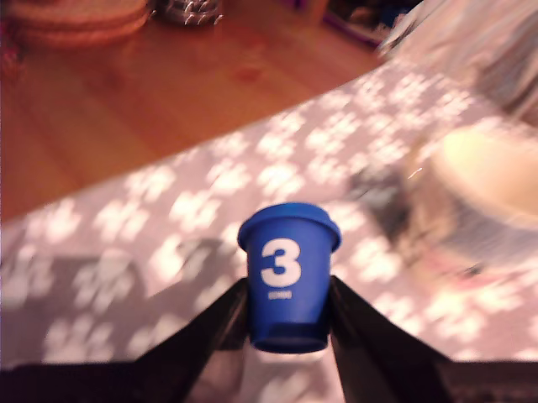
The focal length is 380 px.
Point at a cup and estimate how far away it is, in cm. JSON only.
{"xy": [288, 239], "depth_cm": 11.3}
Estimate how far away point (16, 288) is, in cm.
20.1
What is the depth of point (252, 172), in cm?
29.6
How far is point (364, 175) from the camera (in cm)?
31.8
